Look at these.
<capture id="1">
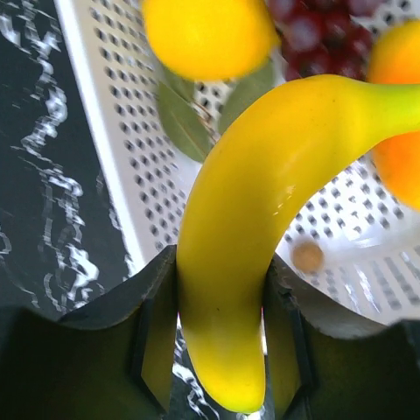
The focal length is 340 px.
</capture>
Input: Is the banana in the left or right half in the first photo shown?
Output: right
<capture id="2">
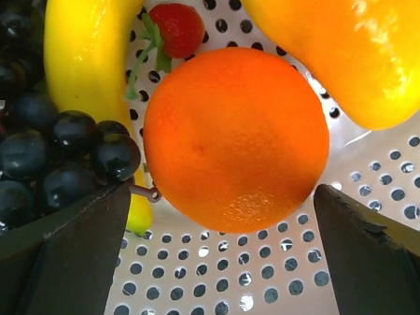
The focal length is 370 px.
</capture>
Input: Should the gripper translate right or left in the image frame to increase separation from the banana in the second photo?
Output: right
